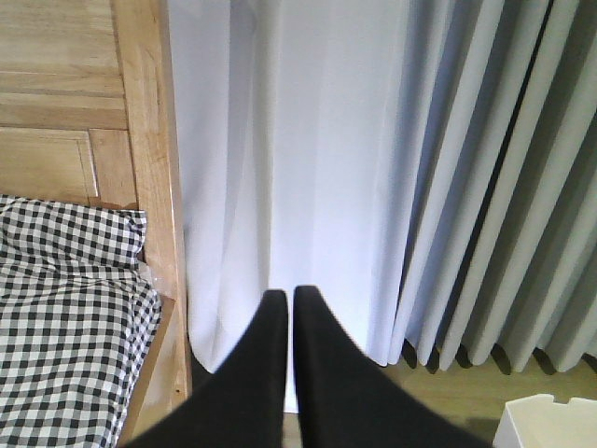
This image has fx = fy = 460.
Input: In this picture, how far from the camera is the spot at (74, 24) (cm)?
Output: 67.1 cm.
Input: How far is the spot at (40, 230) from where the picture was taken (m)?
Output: The camera is 0.760 m from the spot at (40, 230).
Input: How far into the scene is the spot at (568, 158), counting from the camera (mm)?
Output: Around 988 mm.
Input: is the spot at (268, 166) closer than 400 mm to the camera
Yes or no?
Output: No.
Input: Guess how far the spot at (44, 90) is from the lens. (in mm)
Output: Depth: 715 mm.
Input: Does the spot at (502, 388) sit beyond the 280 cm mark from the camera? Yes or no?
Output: No.
